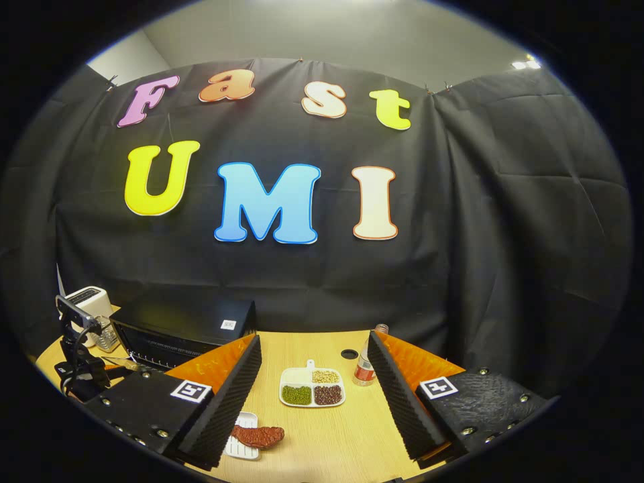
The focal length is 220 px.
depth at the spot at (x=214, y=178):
61 centimeters
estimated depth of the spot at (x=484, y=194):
60 centimeters
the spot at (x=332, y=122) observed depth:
68 centimeters
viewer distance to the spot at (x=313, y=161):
67 centimeters
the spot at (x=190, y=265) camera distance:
61 centimeters
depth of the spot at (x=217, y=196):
62 centimeters
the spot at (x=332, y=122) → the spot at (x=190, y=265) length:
75 centimeters
